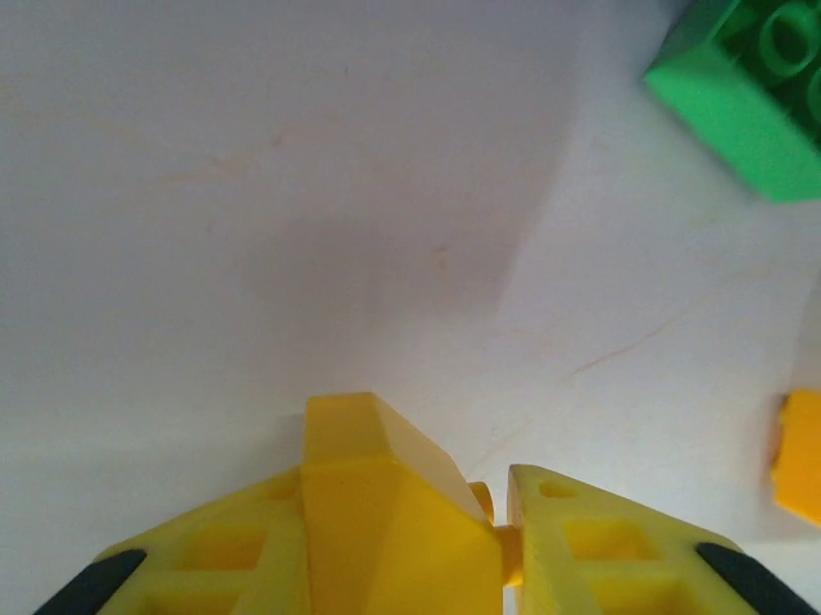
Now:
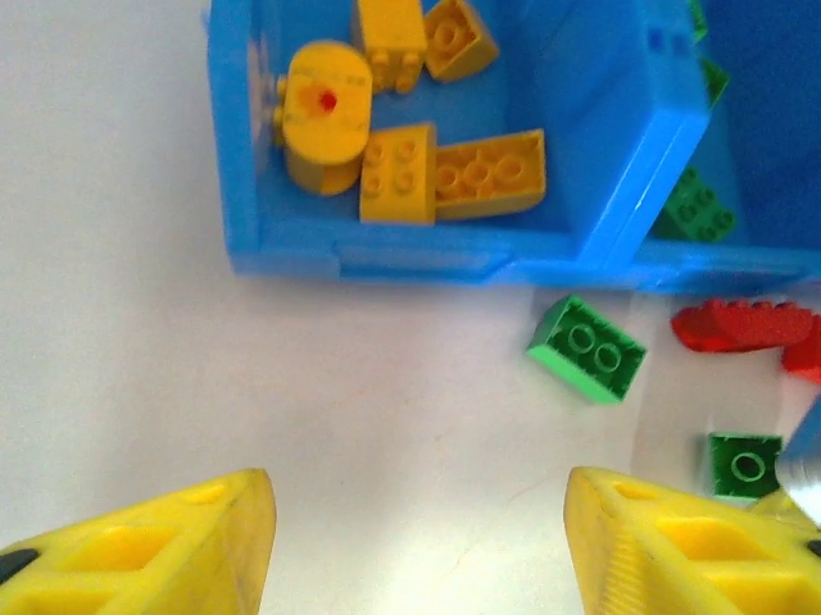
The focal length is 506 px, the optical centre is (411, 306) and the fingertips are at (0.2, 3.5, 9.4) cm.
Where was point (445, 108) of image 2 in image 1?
out of view
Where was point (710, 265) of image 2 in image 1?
out of view
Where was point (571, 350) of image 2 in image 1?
[764, 68]
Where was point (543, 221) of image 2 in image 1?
out of view
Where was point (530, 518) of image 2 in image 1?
[608, 406]
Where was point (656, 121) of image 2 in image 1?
out of view
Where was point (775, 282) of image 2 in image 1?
out of view
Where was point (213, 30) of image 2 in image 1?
out of view
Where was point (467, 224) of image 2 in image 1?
out of view
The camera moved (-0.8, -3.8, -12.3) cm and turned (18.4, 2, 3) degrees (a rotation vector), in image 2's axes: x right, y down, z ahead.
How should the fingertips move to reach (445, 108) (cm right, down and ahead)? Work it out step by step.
In image 1: out of view, so can't triangulate
Estimated depth ≈ 27.7 cm
Right of the camera = (x - centre x) · depth / focal length = (445 - 411) · 27.7 / 506 = 1.9 cm
Down from the camera = (y - centre y) · depth / focal length = (108 - 306) · 27.7 / 506 = -10.8 cm
Offset = (right, down, depth) - fingertips = (1.9, -10.8, 27.7) - (0.2, 3.5, 9.4) = (1.7, -14.3, 18.3) cm
Between the fingers? no
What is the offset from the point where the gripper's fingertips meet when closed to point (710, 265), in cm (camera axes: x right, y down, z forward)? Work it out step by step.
In image 1: out of view, so can't triangulate
Estimated depth ≈ 22.8 cm
Right of the camera = (x - centre x) · depth / focal length = (710 - 411) · 22.8 / 506 = 13.5 cm
Down from the camera = (y - centre y) · depth / focal length = (265 - 306) · 22.8 / 506 = -1.8 cm
Offset = (right, down, depth) - fingertips = (13.5, -1.8, 22.8) - (0.2, 3.5, 9.4) = (13.3, -5.3, 13.4) cm
Between the fingers? no
